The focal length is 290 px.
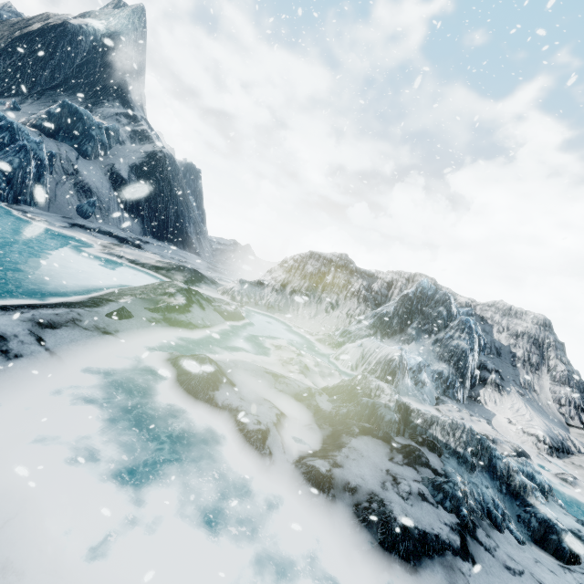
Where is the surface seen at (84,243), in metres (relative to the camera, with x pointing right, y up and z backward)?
(-12.16, 2.86, -17.11)

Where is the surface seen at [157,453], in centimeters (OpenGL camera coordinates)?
(-196, -236, -426)

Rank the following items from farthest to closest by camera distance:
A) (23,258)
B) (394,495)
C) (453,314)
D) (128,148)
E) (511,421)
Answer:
(128,148) → (453,314) → (511,421) → (23,258) → (394,495)

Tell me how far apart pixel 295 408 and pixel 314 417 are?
1.65 feet

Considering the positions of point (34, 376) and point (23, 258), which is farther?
point (23, 258)

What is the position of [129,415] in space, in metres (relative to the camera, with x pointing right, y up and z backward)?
(-2.67, -2.03, -4.79)

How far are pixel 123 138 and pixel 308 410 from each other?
4135 cm

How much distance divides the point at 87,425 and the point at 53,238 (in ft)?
52.9

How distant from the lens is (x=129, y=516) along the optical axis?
128 inches

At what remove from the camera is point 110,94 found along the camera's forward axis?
131 feet

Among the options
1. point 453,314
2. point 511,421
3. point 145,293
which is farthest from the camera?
point 453,314

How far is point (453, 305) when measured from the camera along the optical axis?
680 inches

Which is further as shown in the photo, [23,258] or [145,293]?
[23,258]

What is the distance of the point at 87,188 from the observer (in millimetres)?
26797

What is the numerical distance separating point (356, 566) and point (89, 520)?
10.1 ft

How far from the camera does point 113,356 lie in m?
6.07

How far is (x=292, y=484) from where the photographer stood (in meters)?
4.33

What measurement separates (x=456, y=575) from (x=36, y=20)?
2592 inches

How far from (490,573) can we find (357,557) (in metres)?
1.92

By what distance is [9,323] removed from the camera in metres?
5.16

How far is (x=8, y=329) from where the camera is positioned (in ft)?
16.4

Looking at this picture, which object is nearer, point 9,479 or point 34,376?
point 9,479

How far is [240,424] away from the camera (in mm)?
5070
